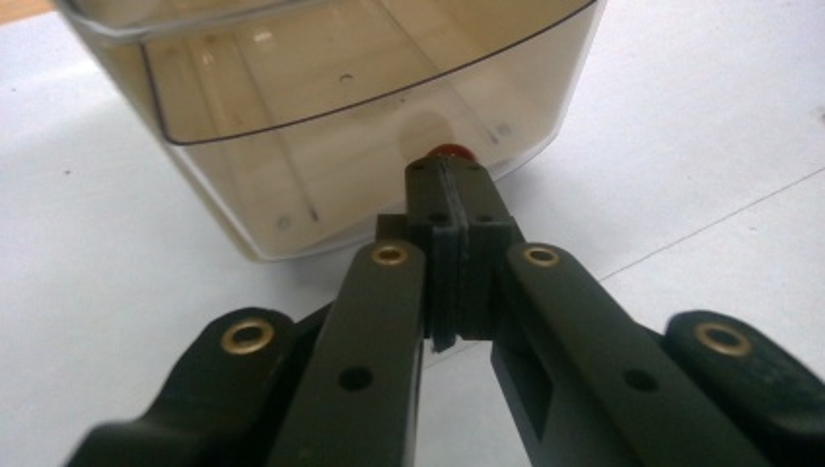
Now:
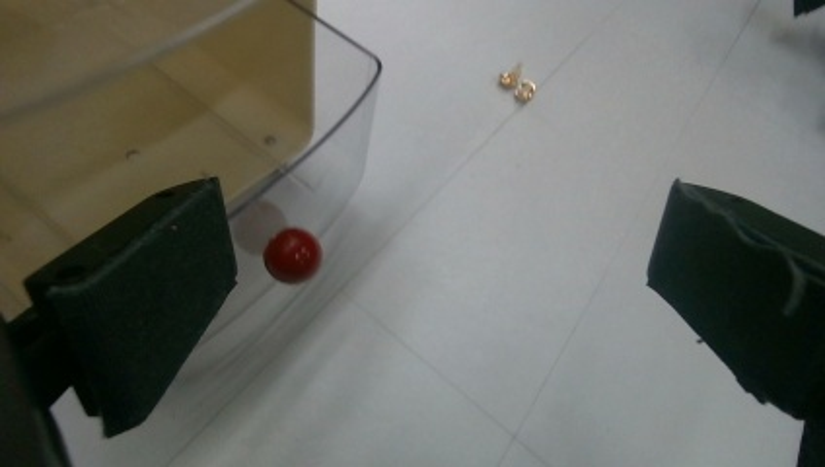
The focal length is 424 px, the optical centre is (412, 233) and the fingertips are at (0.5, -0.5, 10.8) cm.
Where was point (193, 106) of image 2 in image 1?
[427, 67]
